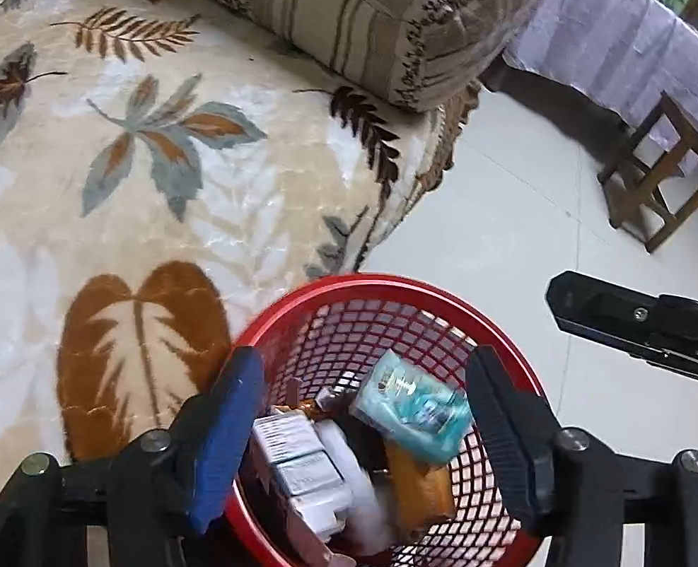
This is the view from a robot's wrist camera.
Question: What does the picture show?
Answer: Black gripper fingers are over a red mesh basket of small packaged items, beside a leaf-patterned blanket and a pale tiled floor.

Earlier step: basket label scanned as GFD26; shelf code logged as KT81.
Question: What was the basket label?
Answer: GFD26

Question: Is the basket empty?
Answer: No, it holds several items.

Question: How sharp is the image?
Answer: It is somewhat soft, with motion blur on some of the items.

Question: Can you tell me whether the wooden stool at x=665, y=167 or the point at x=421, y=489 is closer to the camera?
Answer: the point at x=421, y=489

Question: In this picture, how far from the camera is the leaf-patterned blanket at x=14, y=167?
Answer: 22.6 cm

